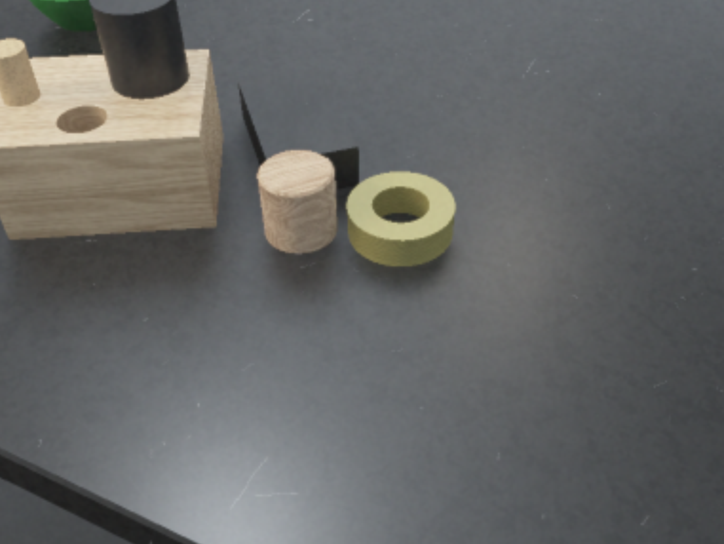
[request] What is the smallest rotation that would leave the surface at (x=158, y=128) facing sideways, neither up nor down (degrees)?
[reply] 89
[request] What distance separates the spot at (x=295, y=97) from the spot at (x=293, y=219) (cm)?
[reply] 12
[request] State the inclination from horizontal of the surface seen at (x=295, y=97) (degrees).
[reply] 0
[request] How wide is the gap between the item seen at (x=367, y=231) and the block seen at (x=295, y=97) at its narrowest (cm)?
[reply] 2
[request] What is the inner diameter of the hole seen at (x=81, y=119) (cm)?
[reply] 3
